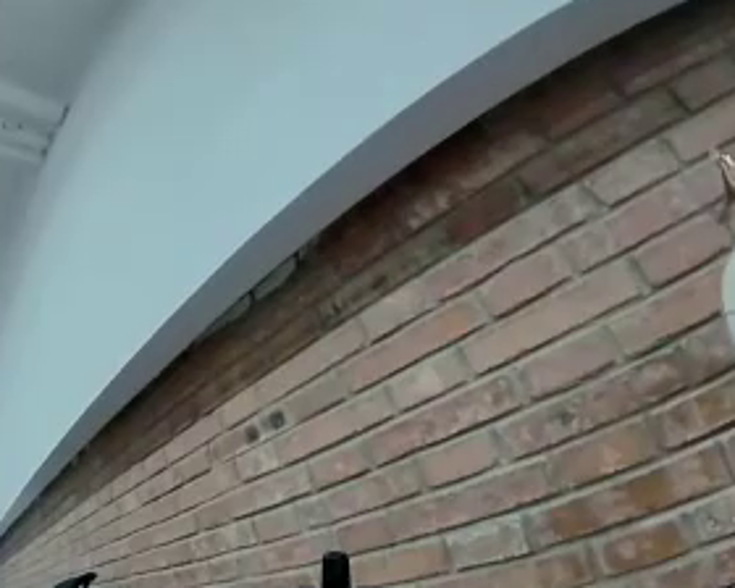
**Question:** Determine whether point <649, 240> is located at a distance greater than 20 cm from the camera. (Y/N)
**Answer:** Y

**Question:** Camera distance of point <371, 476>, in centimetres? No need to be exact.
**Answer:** 54 cm

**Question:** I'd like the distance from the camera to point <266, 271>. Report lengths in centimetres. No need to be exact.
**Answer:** 66 cm

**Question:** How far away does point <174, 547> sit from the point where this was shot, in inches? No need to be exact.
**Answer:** 29 in

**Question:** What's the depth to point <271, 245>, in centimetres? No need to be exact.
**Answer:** 62 cm

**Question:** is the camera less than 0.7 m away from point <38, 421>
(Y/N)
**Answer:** N

